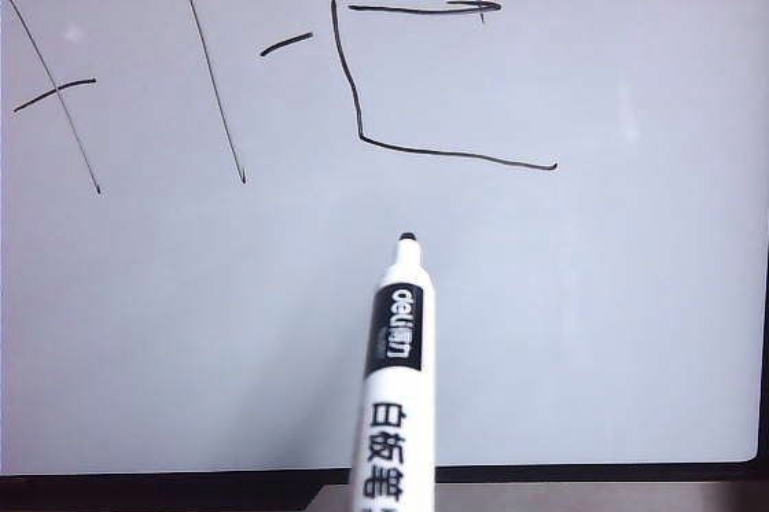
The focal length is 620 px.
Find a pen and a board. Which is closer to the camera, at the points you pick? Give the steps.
Pen: at (387, 455), depth ≈ 10.4 cm
Board: at (618, 304), depth ≈ 36.0 cm
Comparison: 10.4 < 36.0
Closer to the camera: pen
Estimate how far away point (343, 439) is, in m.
0.46
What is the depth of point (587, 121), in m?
0.31
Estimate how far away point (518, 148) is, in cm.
31.9
